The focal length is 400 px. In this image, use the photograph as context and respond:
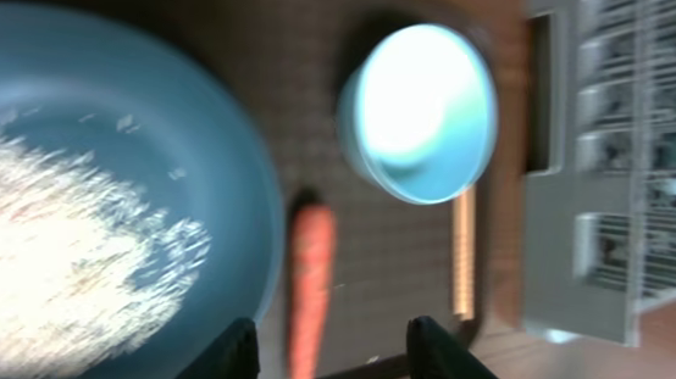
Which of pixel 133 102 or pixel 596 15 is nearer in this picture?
pixel 133 102

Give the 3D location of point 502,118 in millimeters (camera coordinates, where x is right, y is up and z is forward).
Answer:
(155, 67, 378)

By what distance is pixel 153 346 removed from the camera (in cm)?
22.6

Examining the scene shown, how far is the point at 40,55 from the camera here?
18.4 cm

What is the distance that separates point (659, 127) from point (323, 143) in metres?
0.45

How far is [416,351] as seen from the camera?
87mm

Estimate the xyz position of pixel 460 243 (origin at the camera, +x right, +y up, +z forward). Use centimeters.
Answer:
(10.8, -4.8, 35.1)

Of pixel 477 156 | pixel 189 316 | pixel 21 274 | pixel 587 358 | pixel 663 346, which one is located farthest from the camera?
pixel 663 346

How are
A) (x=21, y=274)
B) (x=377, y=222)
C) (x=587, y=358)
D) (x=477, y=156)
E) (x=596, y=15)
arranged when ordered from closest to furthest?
(x=21, y=274) → (x=477, y=156) → (x=377, y=222) → (x=596, y=15) → (x=587, y=358)

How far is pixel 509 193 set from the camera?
387mm

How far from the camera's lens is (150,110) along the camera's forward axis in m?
0.22

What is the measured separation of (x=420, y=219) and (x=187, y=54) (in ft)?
0.70

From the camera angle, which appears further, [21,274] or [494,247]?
[494,247]

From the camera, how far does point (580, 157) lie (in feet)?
1.14

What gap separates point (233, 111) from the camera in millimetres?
208

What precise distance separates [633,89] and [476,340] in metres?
0.25

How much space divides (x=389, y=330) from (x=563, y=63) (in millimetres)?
282

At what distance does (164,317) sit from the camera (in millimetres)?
232

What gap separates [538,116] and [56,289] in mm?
407

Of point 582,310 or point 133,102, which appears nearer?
point 133,102

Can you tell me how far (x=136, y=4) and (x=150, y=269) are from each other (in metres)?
0.15

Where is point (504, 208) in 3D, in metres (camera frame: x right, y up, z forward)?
(0.161, -0.019, 0.384)

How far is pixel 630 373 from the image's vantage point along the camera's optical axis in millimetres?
526
